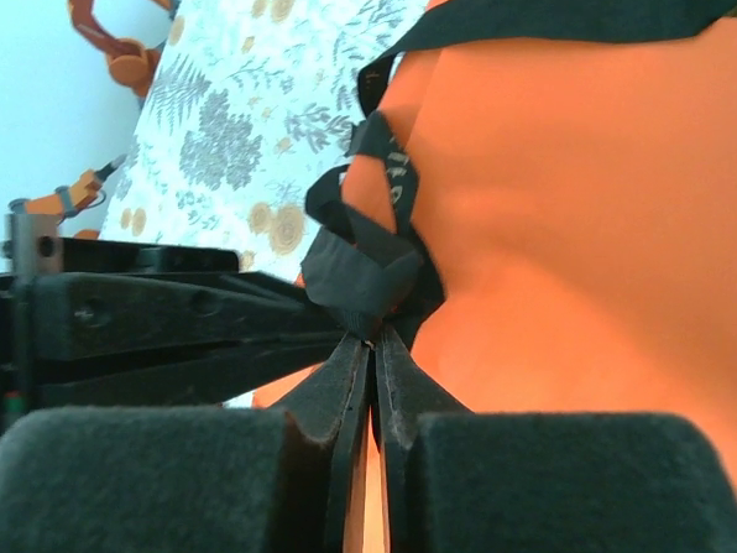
(1) Can you see whether the loose knot located at (366, 280) or the surface at (344, 382) is farther from the camera?
Solution: The loose knot located at (366, 280)
(2) how far away is the surface at (301, 3) from the camera in this shot
Solution: ~0.431 meters
(3) Which is closer: the surface at (162, 340), the surface at (238, 280)?
Solution: The surface at (162, 340)
(4) Based on this photo, what's the distance between the loose knot located at (366, 280) and the surface at (590, 10)?
Solution: ~0.145 meters
(5) Check whether the surface at (590, 10) lies at a greater depth than the surface at (72, 105). Write 1 for yes and 0 for no.
Solution: 0
(6) Please report the distance between the lens and the surface at (612, 272).
Solution: ~0.191 meters
(7) Now find how far the surface at (612, 272) is from the surface at (301, 3).
Solution: ~0.376 meters
